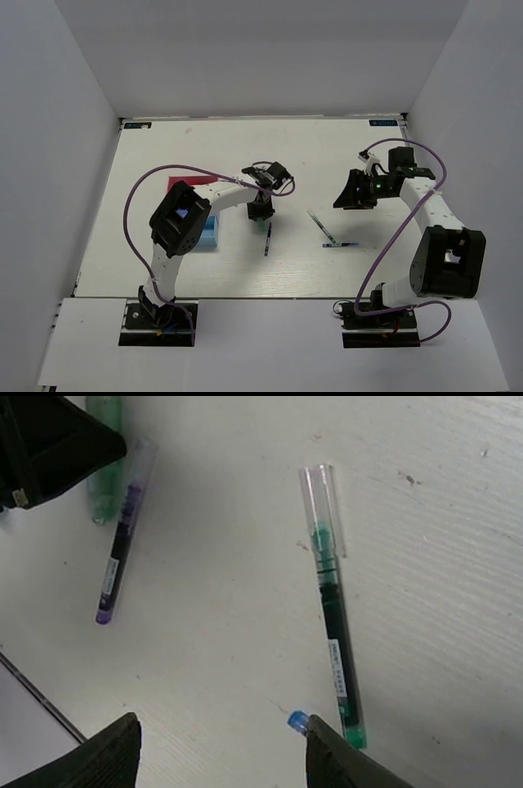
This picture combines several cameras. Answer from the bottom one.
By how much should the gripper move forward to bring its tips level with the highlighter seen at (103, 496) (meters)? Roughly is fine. 0.22m.
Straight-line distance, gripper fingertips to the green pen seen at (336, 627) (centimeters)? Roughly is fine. 12cm.
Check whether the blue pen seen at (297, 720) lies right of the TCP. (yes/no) Yes.
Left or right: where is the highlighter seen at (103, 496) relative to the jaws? Left.
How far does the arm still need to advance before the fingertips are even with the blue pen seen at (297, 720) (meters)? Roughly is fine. 0.07m.
